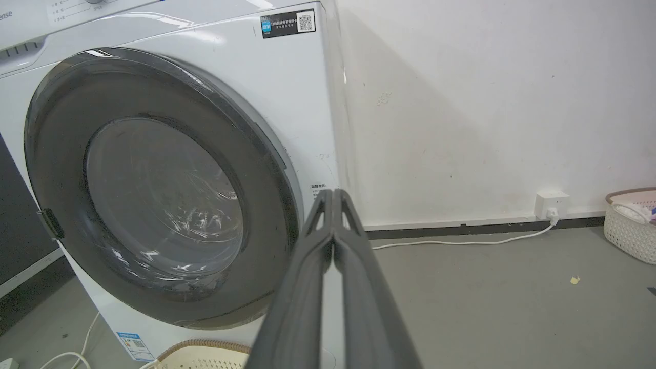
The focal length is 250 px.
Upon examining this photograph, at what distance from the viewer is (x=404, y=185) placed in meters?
0.92

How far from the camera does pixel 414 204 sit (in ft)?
3.09

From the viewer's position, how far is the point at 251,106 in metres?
0.34

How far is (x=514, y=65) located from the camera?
0.74 metres

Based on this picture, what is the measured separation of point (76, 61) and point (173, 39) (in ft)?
0.42

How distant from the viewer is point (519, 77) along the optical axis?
0.75 m

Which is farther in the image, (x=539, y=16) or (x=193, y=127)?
(x=539, y=16)

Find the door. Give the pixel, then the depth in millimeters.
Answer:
(159, 189), 466 millimeters

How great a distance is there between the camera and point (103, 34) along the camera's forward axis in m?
0.34

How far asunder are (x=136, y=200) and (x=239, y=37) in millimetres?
372

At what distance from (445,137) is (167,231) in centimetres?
83.0

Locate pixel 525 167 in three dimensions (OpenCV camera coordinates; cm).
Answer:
(68.8, -5.3, 84.9)

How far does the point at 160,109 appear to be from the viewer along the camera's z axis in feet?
1.09

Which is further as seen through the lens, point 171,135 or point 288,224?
point 171,135

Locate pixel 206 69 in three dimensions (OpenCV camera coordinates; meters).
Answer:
(-0.161, -0.151, 0.334)

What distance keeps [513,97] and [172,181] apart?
3.151ft

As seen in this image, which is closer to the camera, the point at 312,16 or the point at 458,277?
the point at 312,16

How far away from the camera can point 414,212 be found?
0.96m
